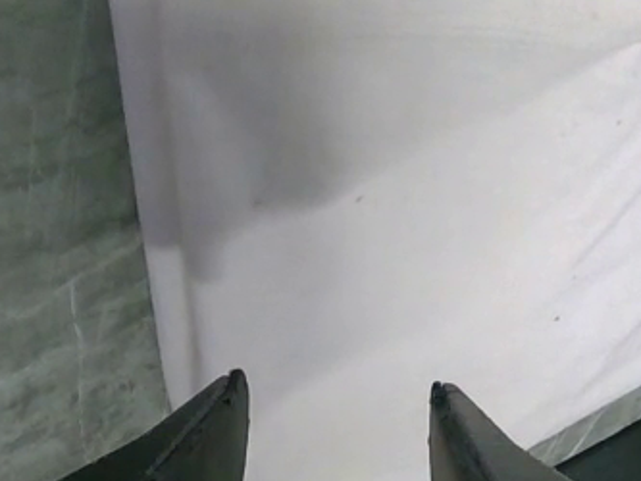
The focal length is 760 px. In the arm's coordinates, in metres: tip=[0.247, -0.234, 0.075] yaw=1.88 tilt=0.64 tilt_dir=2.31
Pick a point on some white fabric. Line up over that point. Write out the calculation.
White fabric: at (466, 95)
Where the gripper would land: (201, 249)
Offset right in the image ≈ 0.082 m
Offset up in the image ≈ 0.025 m
Image right, in the arm's axes = (cos(yaw), sin(yaw)) = (cos(1.88), sin(1.88)) = (-0.304, 0.953)
Image up, in the arm's axes = (-sin(yaw), cos(yaw)) = (-0.953, -0.304)
Move = offset right × image right + offset up × image up = 0.082 × (-0.304, 0.953) + 0.025 × (-0.953, -0.304) = (-0.049, 0.071) m
Goal = tip + move = (0.247, -0.234) + (-0.049, 0.071) = (0.198, -0.163) m
Distance to move = √((-0.049)² + 0.071²) = 0.086 m
Lined up to begin with (within 0.02 m)? 0.086 ≥ 0.02, so no
